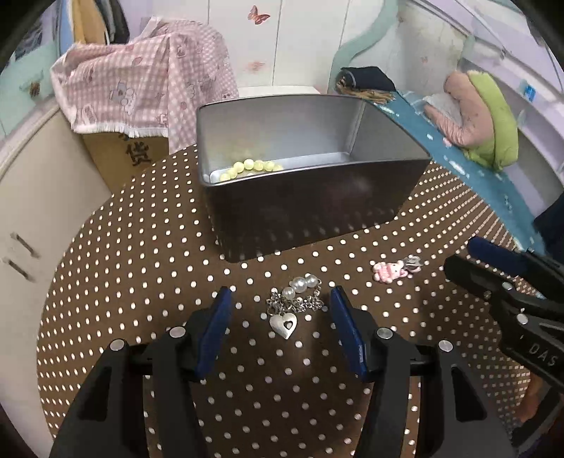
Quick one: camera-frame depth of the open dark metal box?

10.9 cm.

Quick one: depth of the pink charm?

13.5 cm.

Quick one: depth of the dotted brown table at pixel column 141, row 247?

13.9 cm.

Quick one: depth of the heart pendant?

11.9 cm.

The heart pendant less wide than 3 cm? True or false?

True.

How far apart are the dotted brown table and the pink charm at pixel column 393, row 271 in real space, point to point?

18.3 cm.

